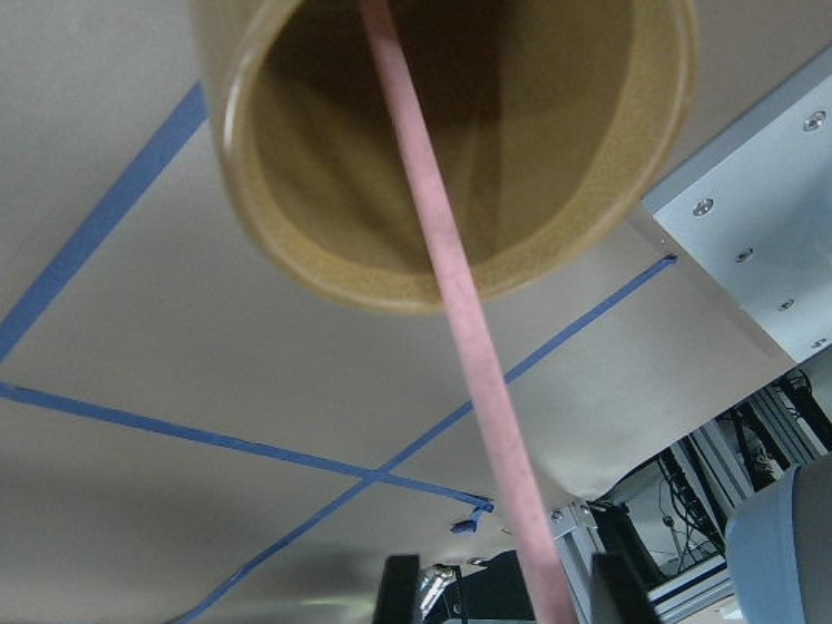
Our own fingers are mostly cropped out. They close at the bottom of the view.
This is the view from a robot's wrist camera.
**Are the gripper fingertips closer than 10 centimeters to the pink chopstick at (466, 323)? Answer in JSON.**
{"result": true}

